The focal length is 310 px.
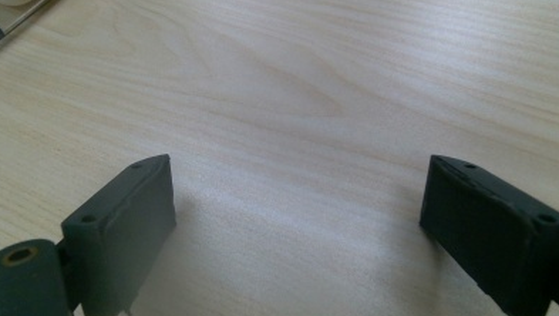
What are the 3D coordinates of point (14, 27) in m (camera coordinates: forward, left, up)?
(0.183, 0.163, 0.080)

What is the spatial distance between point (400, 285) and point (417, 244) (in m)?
0.018

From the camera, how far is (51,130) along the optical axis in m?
0.148

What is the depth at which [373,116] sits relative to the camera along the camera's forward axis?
0.475 feet

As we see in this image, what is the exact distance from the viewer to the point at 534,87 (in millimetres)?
150

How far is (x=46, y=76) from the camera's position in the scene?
16.3 cm

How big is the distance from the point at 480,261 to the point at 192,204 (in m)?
0.101

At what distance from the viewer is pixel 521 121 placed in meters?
0.142

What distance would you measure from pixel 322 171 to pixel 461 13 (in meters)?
0.127

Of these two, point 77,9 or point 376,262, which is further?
point 77,9

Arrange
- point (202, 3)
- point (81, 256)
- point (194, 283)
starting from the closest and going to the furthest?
point (81, 256) < point (194, 283) < point (202, 3)

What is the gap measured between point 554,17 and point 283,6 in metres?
0.149

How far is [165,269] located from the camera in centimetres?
11.8

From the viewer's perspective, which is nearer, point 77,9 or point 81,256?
point 81,256

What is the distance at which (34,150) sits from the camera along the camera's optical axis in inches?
5.67

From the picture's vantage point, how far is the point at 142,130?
0.481 feet

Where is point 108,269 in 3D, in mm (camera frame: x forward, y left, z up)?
(66, 37, -24)

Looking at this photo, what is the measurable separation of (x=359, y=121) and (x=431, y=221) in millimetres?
60

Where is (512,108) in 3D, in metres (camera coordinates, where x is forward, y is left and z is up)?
(0.145, -0.108, 0.023)

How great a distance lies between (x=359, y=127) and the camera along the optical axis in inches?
5.61

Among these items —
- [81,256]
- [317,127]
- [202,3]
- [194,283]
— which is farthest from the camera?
[202,3]

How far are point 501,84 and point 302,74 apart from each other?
0.316 ft

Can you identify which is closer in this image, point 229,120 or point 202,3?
point 229,120
